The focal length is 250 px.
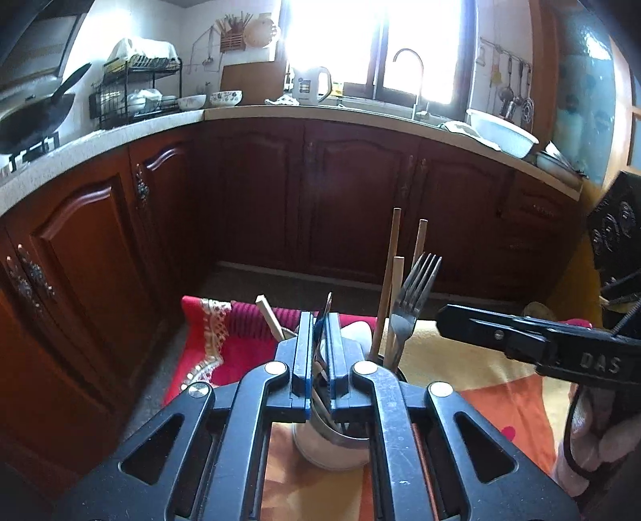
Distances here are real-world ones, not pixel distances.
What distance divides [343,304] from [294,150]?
664mm

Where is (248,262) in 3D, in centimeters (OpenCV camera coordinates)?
(-32.8, 0.0, 114.9)

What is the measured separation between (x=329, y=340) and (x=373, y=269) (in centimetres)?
99.9

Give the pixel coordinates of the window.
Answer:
(377, 44)

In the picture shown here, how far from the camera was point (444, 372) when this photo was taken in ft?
0.936

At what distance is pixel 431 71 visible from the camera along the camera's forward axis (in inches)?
38.46

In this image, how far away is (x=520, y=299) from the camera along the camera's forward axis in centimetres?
99.8

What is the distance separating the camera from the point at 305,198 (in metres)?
0.915

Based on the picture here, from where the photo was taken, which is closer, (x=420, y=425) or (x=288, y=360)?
(x=420, y=425)

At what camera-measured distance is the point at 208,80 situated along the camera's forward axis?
3.508ft

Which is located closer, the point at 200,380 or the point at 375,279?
the point at 200,380

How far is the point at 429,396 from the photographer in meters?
0.063

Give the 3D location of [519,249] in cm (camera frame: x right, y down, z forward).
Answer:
(93.5, -6.0, 85.4)

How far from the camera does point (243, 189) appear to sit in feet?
3.006

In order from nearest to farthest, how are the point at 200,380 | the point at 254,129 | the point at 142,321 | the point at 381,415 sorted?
1. the point at 381,415
2. the point at 200,380
3. the point at 142,321
4. the point at 254,129

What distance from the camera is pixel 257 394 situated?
6.4 cm

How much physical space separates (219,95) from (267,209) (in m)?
0.600

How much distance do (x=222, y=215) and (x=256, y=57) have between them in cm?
95.0
